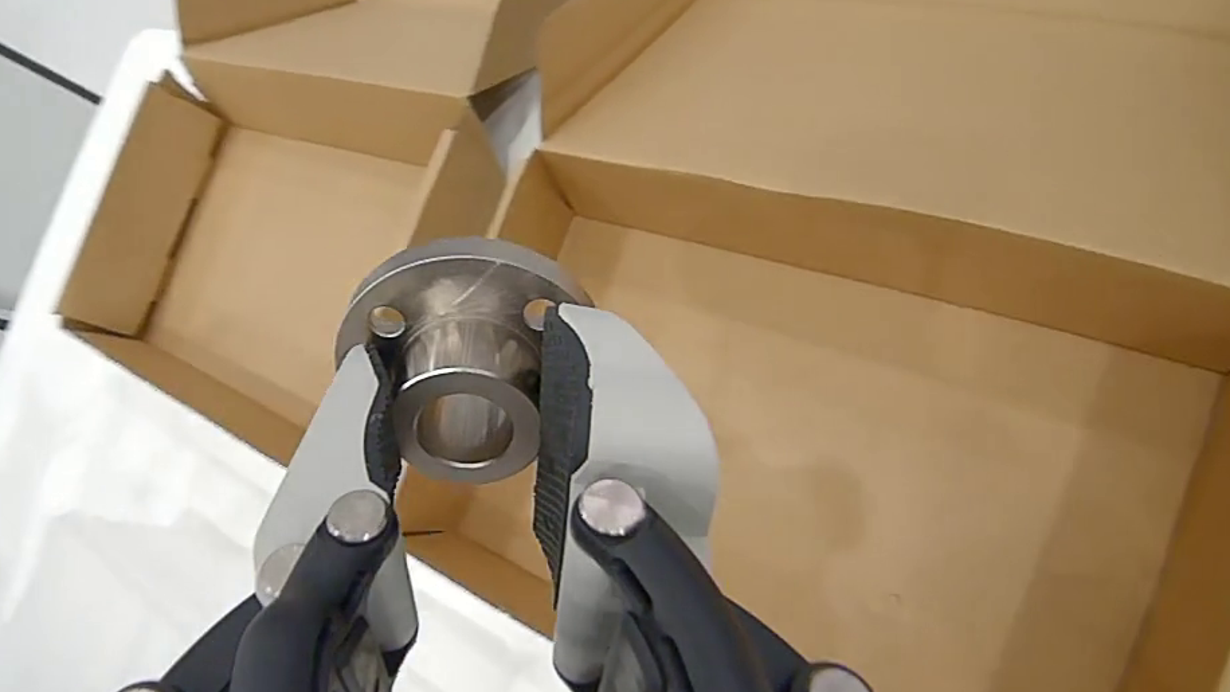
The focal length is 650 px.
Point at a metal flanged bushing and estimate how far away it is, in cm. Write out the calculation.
Location: (470, 304)
Opposite edges: (412, 465), (492, 240)
Size in the image = √((492 - 412)² + (465 - 240)²) = 239 px
Actual size ≈ 4.8 cm
Depth = focal length × actual size / size in the image = 650 × 4.8 / 239 = 13.1 cm
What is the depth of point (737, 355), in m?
0.330
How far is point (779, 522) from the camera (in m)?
0.306
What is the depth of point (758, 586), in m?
0.304
